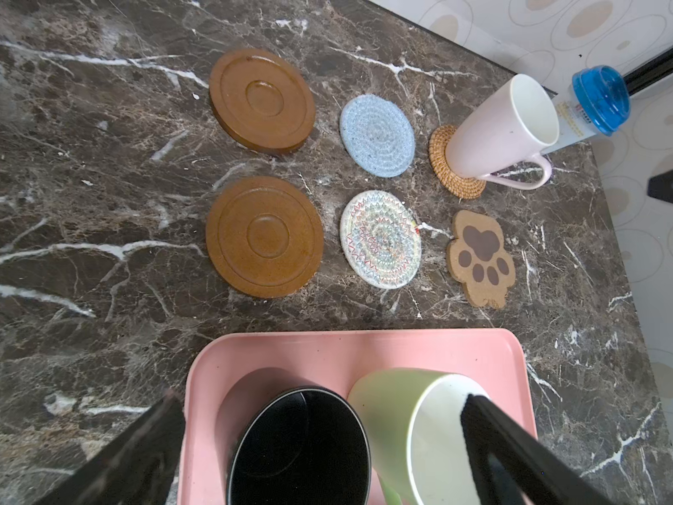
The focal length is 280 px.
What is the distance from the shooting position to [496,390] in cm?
34.6

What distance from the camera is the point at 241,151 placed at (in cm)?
27.6

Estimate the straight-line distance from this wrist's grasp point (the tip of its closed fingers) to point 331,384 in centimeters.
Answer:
17.8

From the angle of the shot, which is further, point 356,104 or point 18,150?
point 356,104

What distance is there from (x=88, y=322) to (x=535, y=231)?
0.56 meters

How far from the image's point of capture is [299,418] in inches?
9.22

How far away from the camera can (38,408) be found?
176 millimetres

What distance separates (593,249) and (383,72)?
18.46 inches

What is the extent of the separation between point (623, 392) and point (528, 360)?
8.70 inches

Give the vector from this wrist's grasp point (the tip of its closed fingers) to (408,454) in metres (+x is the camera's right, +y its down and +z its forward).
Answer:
(0.046, 0.060, 0.072)

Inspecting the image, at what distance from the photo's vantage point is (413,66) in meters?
0.42

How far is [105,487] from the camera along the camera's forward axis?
5.9 cm

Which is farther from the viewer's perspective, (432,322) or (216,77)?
(432,322)

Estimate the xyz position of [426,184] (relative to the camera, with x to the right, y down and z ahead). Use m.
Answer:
(0.118, -0.083, 0.378)

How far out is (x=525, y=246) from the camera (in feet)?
1.45

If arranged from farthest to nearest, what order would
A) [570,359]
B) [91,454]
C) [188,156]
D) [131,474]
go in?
[570,359] > [188,156] > [91,454] > [131,474]

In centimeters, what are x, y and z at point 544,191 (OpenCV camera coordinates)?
(35.1, -9.7, 49.7)

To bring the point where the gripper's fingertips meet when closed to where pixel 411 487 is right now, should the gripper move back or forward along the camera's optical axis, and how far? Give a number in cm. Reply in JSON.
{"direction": "forward", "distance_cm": 6.8}

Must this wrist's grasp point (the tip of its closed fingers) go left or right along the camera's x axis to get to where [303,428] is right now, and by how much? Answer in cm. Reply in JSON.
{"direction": "left", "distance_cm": 2.3}

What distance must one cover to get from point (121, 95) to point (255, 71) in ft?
0.41

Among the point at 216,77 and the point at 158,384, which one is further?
the point at 216,77

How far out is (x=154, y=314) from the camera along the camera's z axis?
21.5 centimetres

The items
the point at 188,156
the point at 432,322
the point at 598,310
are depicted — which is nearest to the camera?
the point at 188,156

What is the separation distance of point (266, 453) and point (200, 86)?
315 mm

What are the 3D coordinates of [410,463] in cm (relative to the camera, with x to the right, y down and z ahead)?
(4.2, 11.4, 16.6)

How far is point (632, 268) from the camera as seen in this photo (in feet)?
1.98

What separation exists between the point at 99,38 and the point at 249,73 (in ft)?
0.42
